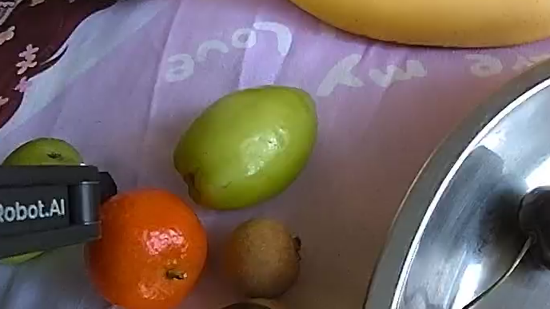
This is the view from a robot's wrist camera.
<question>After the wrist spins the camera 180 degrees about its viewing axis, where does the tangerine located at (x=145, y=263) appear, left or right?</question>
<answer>right</answer>
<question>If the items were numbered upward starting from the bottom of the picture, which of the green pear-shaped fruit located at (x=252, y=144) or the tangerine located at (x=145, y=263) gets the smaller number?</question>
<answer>the tangerine</answer>
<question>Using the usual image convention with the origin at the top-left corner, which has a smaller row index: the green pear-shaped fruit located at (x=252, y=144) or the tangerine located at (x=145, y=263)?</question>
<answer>the green pear-shaped fruit</answer>
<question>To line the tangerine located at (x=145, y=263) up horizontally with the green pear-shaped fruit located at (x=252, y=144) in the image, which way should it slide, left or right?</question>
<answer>right</answer>
